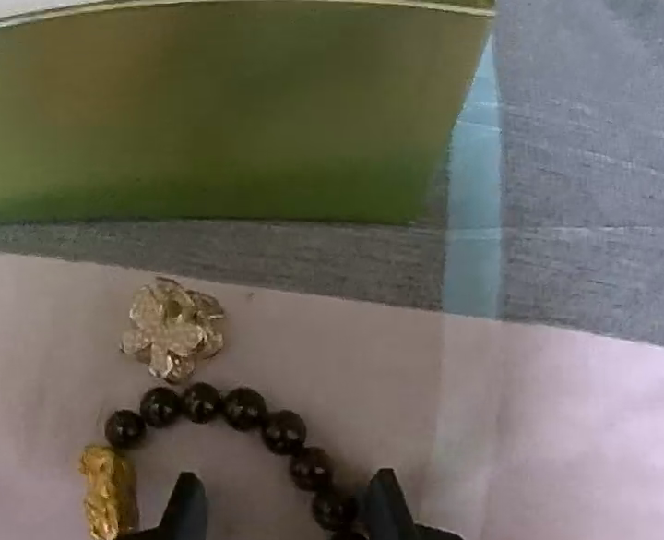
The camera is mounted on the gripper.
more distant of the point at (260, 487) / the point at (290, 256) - The point at (290, 256).
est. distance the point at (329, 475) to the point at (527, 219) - 8 centimetres.
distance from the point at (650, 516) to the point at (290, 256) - 11 centimetres.
